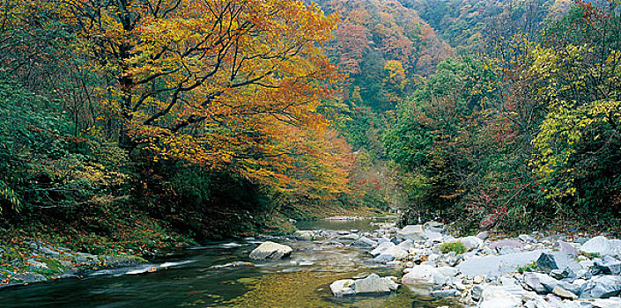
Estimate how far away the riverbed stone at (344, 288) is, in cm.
589.1
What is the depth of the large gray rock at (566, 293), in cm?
467.2
